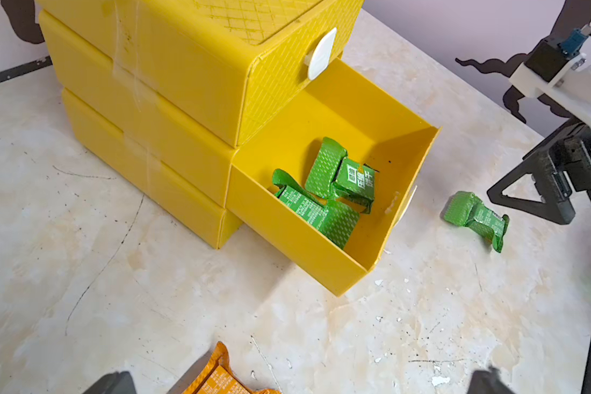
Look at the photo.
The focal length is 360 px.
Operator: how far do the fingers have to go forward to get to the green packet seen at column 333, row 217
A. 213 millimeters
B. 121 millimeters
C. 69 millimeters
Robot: A
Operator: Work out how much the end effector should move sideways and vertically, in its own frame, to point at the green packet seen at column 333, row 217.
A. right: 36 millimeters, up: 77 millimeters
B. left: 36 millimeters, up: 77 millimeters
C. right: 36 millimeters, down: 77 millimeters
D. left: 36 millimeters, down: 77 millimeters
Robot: C
